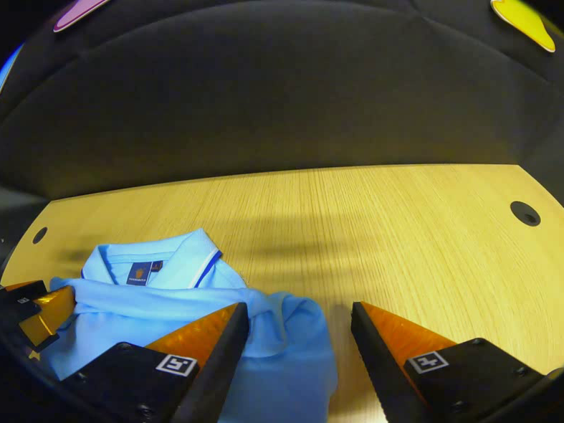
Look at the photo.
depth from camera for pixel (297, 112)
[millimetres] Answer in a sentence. The depth of pixel (297, 112) is 221 mm.
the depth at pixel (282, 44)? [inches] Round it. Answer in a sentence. The distance from the camera to pixel (282, 44) is 6 in.
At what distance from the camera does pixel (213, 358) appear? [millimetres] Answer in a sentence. Looking through the camera, pixel (213, 358) is about 78 mm away.
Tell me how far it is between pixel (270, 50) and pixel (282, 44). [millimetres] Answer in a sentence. The straight-line distance between pixel (270, 50) and pixel (282, 44) is 13 mm.
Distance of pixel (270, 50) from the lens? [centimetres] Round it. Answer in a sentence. The estimated depth of pixel (270, 50) from the camera is 16 cm.
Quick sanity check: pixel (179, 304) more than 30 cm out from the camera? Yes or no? No
